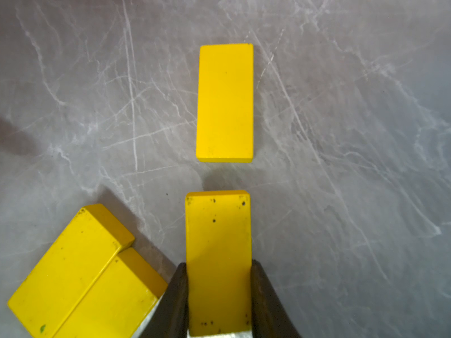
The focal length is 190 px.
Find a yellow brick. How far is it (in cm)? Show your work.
Pixel: (218, 234)
Edges: (186, 264), (251, 262)
Size in the image = √((251 - 186)² + (264 - 262)²) = 65 px
True size ≈ 3.1 cm
Distance = focal length × true size / size in the image = 190 × 3.1 / 65 = 9.1 cm
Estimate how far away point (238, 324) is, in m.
0.09
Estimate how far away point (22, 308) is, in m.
0.10
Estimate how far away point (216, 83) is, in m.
0.11
